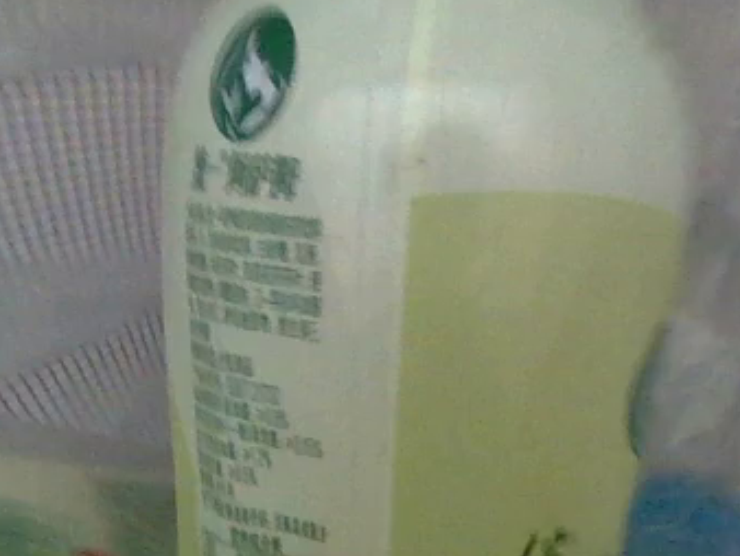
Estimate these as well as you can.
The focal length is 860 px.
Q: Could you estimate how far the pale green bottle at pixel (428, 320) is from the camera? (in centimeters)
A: About 8.5 centimeters from the camera.
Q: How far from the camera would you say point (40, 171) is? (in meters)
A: Estimated at 0.160 meters.
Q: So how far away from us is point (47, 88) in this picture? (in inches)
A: Depth: 6.0 inches.
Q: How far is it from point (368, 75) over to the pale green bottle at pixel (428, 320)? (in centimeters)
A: Around 2.4 centimeters.
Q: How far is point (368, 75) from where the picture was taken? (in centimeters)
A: Somewhere near 8.3 centimeters.
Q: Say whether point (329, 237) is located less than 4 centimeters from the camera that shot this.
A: Nope
